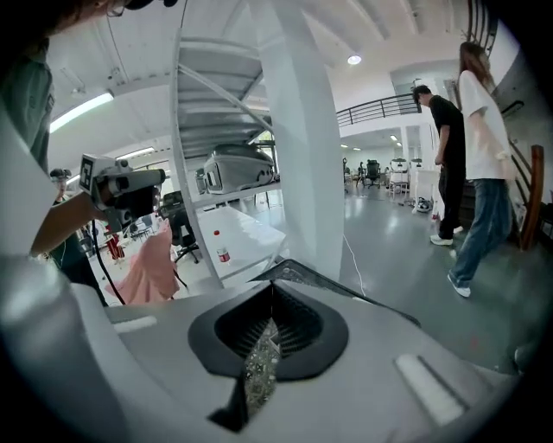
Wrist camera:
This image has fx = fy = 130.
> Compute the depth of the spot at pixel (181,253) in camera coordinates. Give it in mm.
It's roughly 2015 millimeters from the lens.
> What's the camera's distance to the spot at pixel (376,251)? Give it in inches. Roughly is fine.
It's about 45 inches away.
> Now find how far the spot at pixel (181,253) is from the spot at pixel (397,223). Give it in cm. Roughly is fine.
357 centimeters or so.
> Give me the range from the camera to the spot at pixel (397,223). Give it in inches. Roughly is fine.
I'd estimate 60 inches.
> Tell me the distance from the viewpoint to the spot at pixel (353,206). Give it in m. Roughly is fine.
Looks like 2.52 meters.
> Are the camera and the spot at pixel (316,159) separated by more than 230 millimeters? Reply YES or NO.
YES
